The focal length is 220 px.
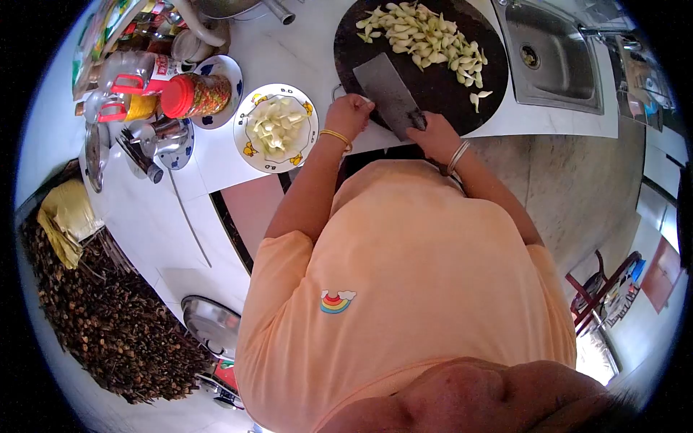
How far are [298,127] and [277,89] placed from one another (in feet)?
0.331

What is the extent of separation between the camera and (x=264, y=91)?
15.53 inches

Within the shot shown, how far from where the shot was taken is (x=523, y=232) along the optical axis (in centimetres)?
29.4

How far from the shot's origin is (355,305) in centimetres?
18.3

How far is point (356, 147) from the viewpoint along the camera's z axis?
448 mm

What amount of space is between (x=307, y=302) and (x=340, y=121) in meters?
0.292

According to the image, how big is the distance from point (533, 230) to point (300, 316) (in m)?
0.391

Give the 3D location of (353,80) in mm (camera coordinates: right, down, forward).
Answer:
(-4, -266, 369)

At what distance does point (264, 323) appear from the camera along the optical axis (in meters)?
0.192

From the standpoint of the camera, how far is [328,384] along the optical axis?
0.141 m

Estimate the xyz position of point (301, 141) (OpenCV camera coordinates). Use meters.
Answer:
(-0.119, -0.172, 0.463)

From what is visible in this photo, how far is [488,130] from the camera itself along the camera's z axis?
1.317 ft

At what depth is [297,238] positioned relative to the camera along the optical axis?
32.0cm

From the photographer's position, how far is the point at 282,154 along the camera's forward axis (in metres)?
0.472

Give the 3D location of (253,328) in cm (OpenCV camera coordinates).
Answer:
(-10.5, 11.4, 19.1)

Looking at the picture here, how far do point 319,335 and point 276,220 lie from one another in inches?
9.05
